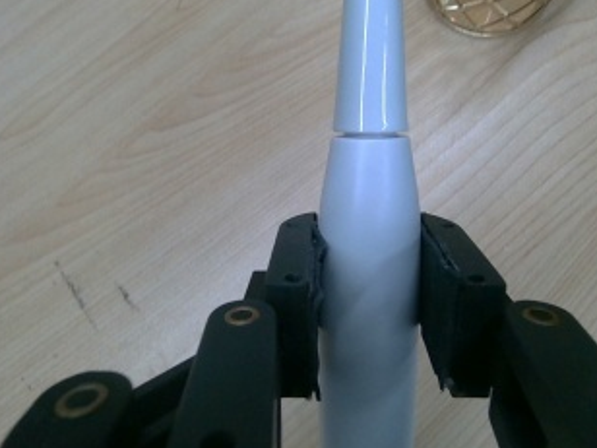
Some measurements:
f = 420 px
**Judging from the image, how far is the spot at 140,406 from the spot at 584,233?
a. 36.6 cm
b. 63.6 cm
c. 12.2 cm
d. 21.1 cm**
d. 21.1 cm

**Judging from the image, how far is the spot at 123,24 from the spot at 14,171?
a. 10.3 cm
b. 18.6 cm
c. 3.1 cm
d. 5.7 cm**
a. 10.3 cm

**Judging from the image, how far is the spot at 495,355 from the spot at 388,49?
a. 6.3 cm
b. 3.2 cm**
a. 6.3 cm

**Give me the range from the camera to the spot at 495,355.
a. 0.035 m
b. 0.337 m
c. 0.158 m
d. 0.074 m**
d. 0.074 m

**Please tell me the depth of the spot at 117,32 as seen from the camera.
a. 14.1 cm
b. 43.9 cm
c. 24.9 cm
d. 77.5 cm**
c. 24.9 cm

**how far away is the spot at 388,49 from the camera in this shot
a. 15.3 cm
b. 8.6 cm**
b. 8.6 cm

